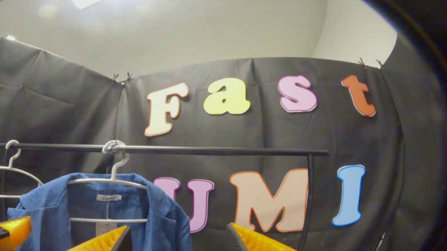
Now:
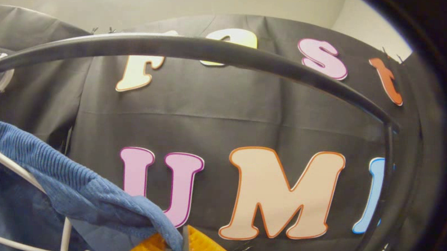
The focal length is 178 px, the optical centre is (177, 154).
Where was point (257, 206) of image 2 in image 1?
[251, 210]
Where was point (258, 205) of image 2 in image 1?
[252, 209]
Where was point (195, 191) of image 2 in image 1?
[209, 204]
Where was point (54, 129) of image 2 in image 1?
[98, 166]
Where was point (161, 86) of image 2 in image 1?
[179, 131]
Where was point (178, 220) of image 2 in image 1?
[199, 225]
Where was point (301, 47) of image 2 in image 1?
[280, 86]
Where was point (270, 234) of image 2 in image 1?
[264, 229]
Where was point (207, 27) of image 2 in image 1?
[208, 76]
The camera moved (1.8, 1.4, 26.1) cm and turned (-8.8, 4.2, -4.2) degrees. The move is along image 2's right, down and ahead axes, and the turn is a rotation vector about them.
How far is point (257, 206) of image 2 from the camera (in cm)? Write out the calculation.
Match in image 1: (251, 210)
Lens distortion: too large to triangulate
Depth ≈ 41.8 cm
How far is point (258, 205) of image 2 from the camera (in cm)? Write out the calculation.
Match in image 1: (252, 209)
Lens distortion: too large to triangulate
Depth ≈ 41.7 cm
